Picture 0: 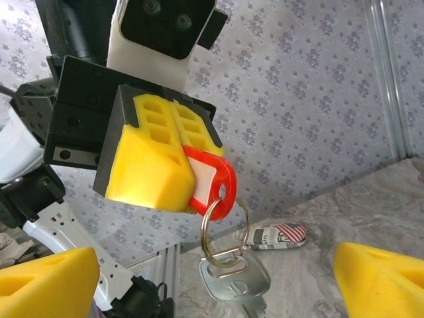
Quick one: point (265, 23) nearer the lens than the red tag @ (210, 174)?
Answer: no
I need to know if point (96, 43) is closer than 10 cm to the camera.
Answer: no
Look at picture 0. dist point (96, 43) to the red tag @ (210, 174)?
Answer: about 16.4 cm
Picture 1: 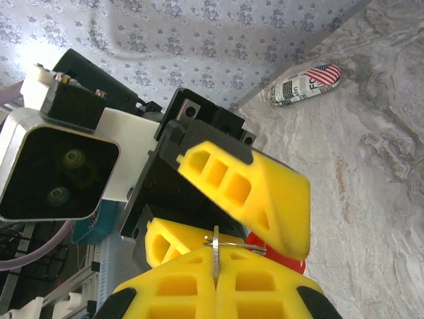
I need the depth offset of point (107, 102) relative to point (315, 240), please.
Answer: about -23.9 cm
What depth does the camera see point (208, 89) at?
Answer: about 72.9 cm
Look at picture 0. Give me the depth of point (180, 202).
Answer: about 10.1 cm
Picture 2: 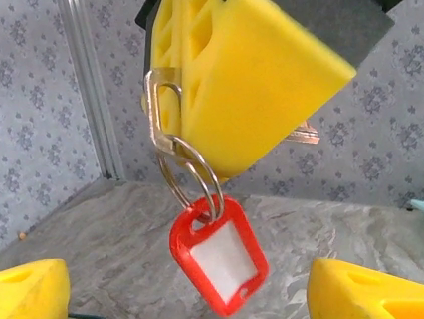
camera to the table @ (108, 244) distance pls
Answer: about 67.1 cm
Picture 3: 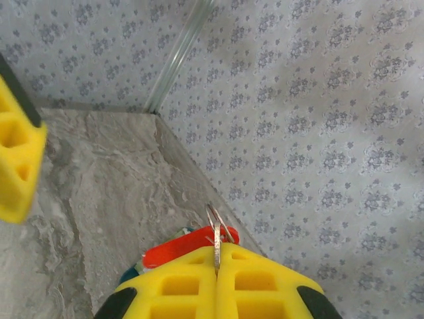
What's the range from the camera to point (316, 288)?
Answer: about 6.2 cm
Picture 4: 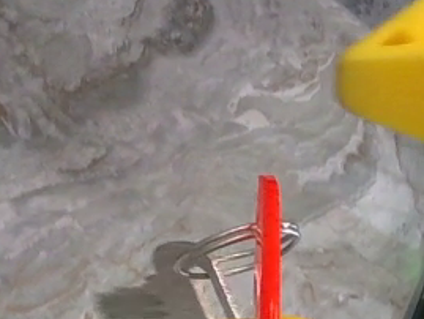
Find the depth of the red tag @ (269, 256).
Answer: about 8.9 cm
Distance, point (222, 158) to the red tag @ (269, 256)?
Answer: about 43.2 cm
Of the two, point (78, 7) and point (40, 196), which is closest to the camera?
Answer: point (40, 196)
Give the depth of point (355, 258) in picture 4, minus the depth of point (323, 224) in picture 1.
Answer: 9.6 cm
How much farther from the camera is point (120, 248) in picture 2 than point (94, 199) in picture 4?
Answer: 20.4 cm
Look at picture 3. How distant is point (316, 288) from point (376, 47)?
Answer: about 59.1 cm
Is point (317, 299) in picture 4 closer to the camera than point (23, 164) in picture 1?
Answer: no
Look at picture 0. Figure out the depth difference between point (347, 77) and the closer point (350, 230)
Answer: about 13.5 cm
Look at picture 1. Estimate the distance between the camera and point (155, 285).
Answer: about 6.6 cm
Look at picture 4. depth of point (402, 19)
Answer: about 13.1 cm
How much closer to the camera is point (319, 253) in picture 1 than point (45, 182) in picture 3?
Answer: 7.6 cm
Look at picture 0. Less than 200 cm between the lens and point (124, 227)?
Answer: yes
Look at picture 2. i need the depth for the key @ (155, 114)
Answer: about 9.8 cm
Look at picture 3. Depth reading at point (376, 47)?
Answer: about 50.6 cm
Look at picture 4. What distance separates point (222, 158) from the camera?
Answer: about 52.0 cm
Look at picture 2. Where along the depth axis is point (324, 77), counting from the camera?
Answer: about 8.7 cm
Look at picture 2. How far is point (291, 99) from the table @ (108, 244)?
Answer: about 63.7 cm
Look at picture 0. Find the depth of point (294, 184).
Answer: about 78.1 cm
